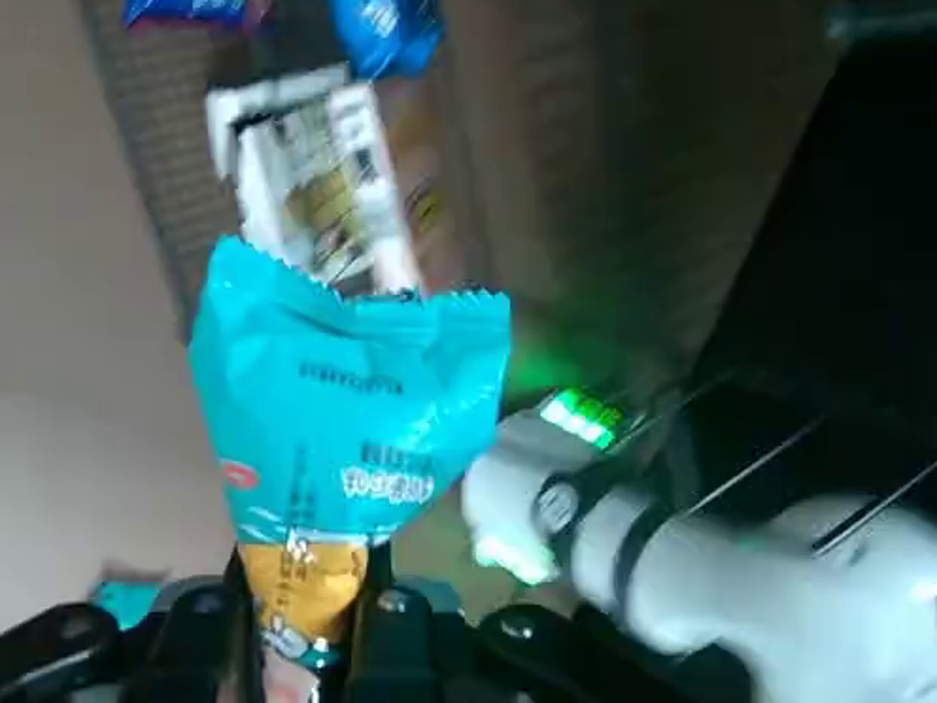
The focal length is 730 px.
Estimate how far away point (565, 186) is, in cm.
72.0
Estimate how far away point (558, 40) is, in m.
0.68
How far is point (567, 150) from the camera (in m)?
0.71
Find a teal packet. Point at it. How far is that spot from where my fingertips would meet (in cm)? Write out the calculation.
Where the fingertips would meet: pixel (321, 539), depth ~ 15.6 cm
Teal packet: pixel (350, 375), depth ~ 10.4 cm
Ahead = object depth - fingertip depth = 10.4 - 15.6 = -5.2 cm
Right of the fingertips ~ 0.7 cm
Down from the fingertips ~ -4.2 cm
Total distance = sqrt(ahead**2 + right**2 + down**2) = sqrt((-5.2)**2 + 0.7**2 + (-4.2)**2) = 6.7 cm
